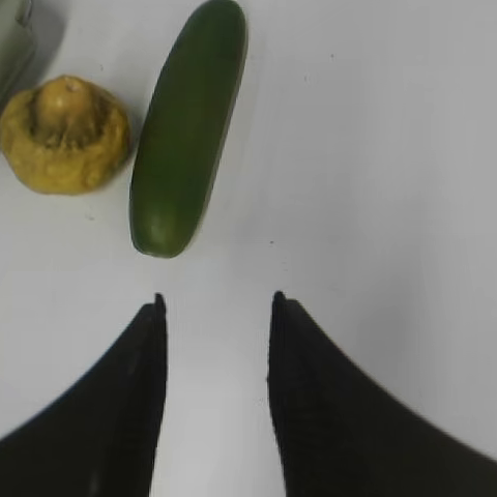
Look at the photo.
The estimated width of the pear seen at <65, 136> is 7 cm.
